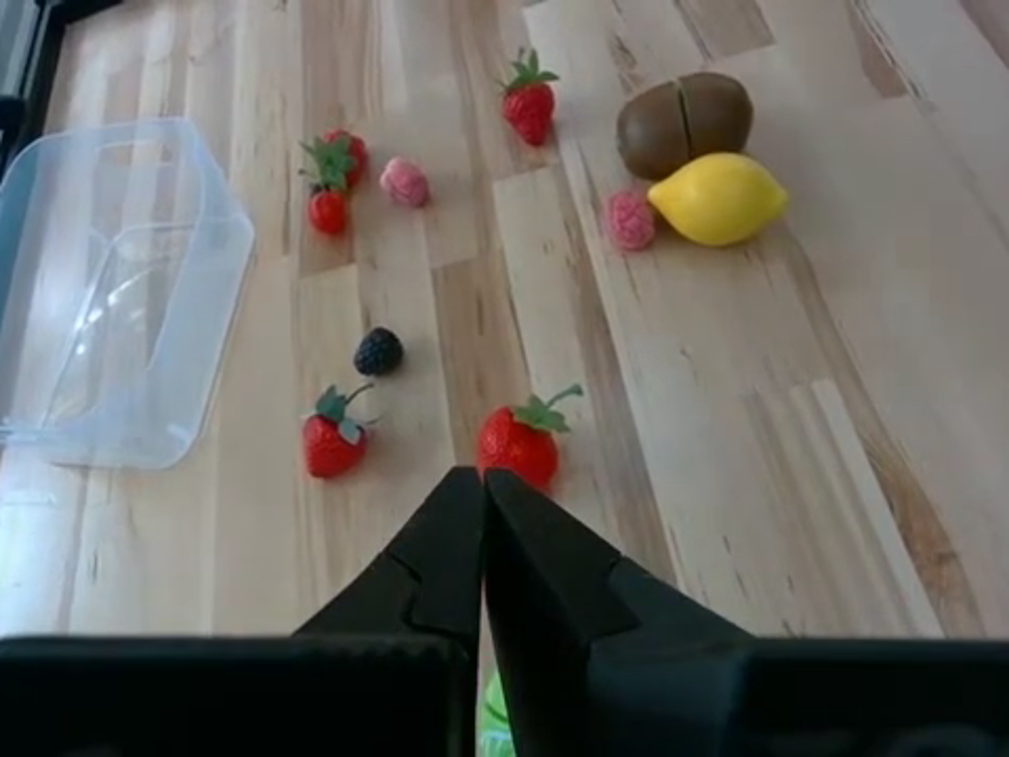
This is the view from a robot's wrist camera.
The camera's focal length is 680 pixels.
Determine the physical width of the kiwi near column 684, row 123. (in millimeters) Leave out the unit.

38

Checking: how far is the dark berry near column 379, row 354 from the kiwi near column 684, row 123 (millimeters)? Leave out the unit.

187

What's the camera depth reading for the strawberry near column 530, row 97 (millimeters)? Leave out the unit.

381

